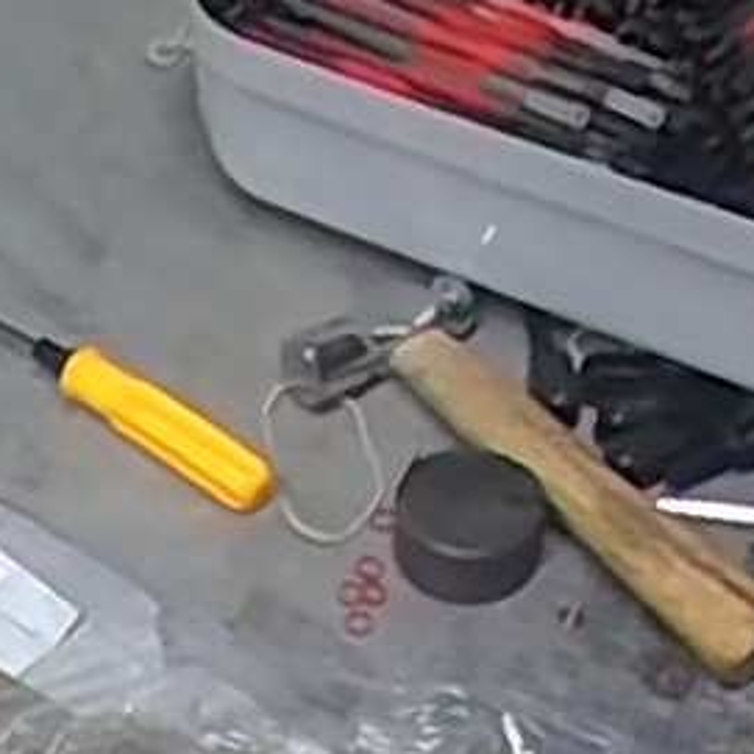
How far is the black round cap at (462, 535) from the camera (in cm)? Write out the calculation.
Edges: (391, 523), (552, 523)
Physical size: about 4.2 cm
Size in the image = 552 - 391 = 161 px
Focal length: about 1820 px
Distance from the camera = focal length * physical size / size in the image = 1820 * 4.2 / 161 = 47.5 cm
